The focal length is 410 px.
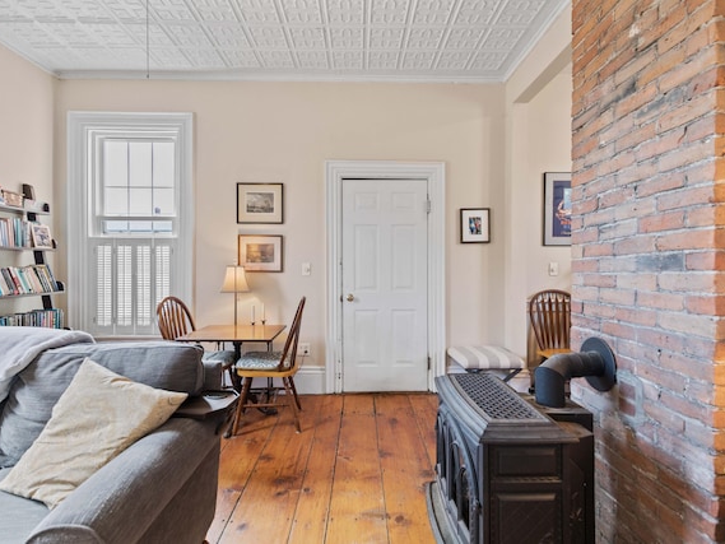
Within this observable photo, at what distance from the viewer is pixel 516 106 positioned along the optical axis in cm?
364

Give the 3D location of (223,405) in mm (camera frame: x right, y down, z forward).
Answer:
(-526, 506, 1552)

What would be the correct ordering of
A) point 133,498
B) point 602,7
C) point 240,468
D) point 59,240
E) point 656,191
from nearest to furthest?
point 133,498
point 656,191
point 602,7
point 240,468
point 59,240

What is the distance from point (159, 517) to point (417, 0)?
121 inches

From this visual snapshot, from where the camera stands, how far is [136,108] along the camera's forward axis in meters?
3.65

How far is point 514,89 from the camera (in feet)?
11.7

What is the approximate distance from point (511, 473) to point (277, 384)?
2.64m

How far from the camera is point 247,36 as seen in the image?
309 cm

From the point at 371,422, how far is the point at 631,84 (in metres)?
2.59

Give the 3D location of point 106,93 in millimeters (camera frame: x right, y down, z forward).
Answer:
(-2290, -1594, 3646)

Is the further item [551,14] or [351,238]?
[351,238]

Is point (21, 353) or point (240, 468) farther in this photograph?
point (240, 468)

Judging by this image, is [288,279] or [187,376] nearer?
[187,376]

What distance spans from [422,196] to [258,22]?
1.88 metres

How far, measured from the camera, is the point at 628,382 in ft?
5.29

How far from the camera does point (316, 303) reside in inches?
148

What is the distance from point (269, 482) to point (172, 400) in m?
1.14

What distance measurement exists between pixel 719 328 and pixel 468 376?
1.00m

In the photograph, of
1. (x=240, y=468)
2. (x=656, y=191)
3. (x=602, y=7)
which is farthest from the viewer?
(x=240, y=468)

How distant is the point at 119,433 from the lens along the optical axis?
132 centimetres

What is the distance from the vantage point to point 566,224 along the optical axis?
381 centimetres

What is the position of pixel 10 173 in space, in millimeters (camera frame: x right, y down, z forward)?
(-2733, -763, 3158)

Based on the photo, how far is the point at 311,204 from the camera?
3.73m
